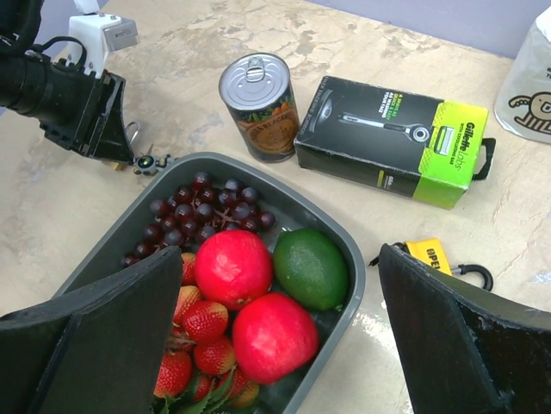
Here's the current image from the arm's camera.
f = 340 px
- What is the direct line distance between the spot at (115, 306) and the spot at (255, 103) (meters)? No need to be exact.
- ~0.28 m.
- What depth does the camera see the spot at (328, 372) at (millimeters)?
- ~333 mm.
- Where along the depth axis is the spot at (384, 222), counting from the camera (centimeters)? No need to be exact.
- ~38 cm.
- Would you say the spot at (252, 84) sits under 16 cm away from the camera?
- No.
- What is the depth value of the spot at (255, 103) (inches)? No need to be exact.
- ~13 in.
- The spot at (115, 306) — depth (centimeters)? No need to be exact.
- ~9 cm.
